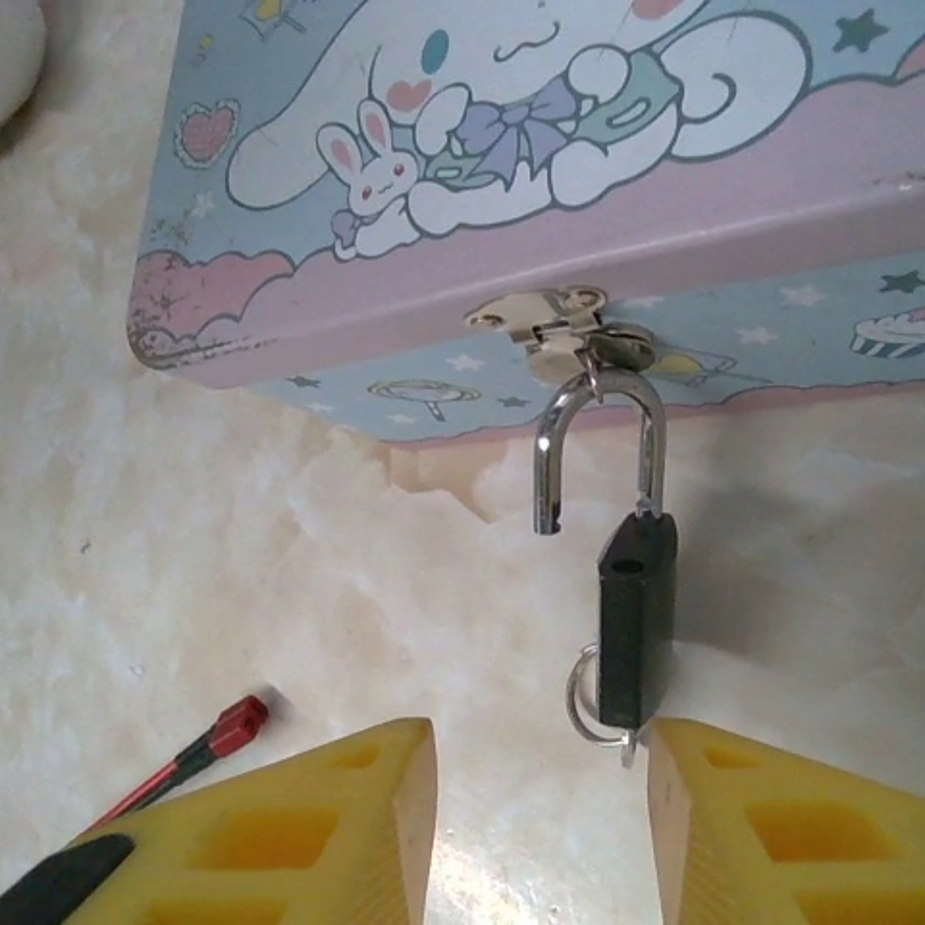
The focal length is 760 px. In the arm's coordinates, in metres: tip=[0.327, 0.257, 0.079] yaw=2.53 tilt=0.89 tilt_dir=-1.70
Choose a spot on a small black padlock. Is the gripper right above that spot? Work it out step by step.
Small black padlock: at (642, 550)
Spot straight below the gripper: (710, 739)
Offset right in the image ~ 0.001 m
Offset up in the image ~ 0.032 m
Image right, in the arm's axes = (cos(yaw), sin(yaw)) = (cos(2.53), sin(2.53)) = (-0.819, 0.574)
Image up, in the arm's axes = (-sin(yaw), cos(yaw)) = (-0.574, -0.819)
Move = offset right * image right + offset up * image up = 0.001 * (-0.819, 0.574) + 0.032 * (-0.574, -0.819) = (-0.019, -0.026) m
Goal = tip + move = (0.327, 0.257) + (-0.019, -0.026) = (0.308, 0.231) m
Length of the move = sqrt((-0.019)**2 + (-0.026)**2) = 0.032 m
Lined up (within 0.02 m)? 0.032 >= 0.02, so no
